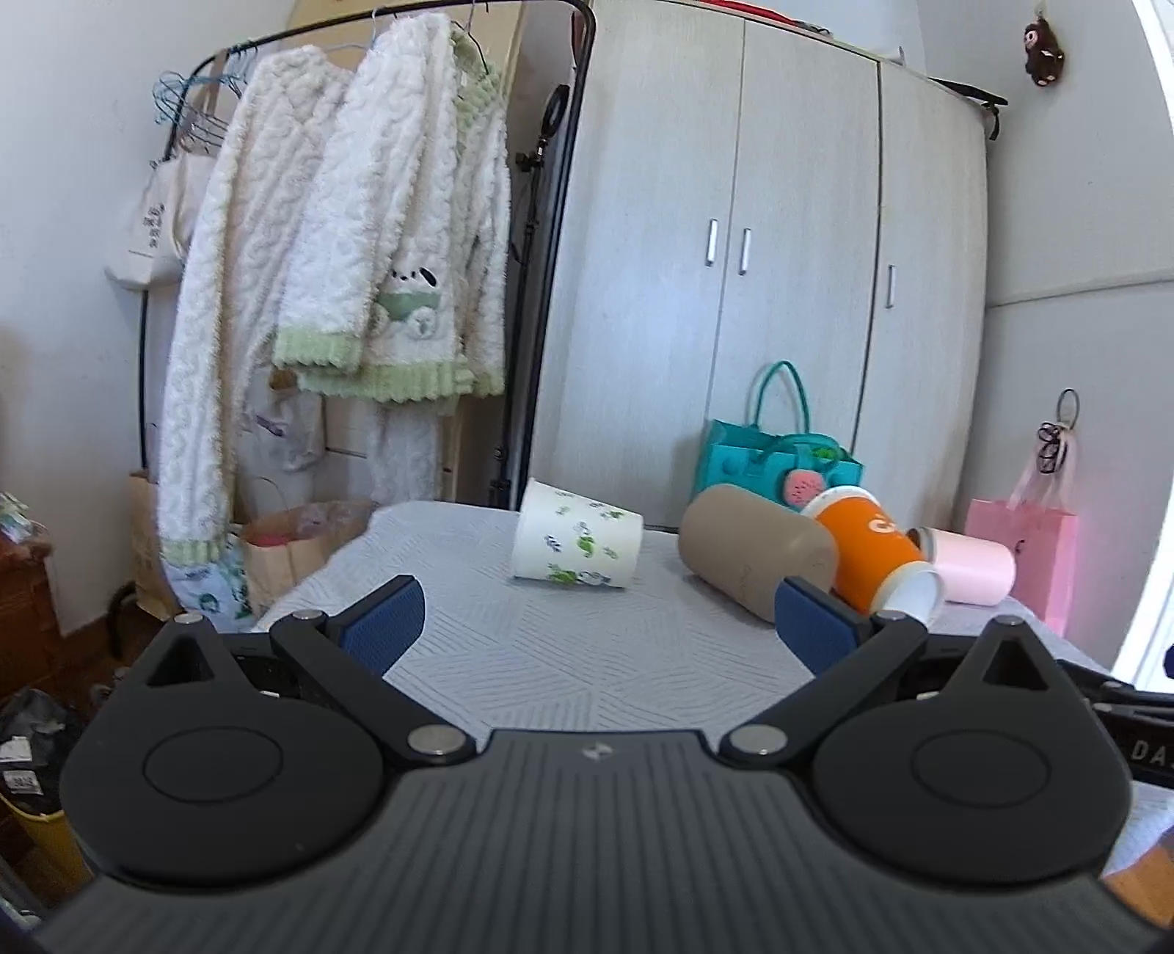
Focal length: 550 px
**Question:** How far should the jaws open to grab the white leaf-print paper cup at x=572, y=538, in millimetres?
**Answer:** Somewhere near 80 millimetres.

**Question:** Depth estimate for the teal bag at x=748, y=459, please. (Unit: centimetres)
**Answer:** 90.5 centimetres, roughly.

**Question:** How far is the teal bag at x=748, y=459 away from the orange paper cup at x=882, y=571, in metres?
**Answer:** Somewhere around 0.575 metres.

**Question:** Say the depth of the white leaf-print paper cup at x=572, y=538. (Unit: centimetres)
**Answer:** It's about 34.4 centimetres away.

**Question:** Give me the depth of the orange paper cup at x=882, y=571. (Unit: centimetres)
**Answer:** I'd estimate 33.8 centimetres.

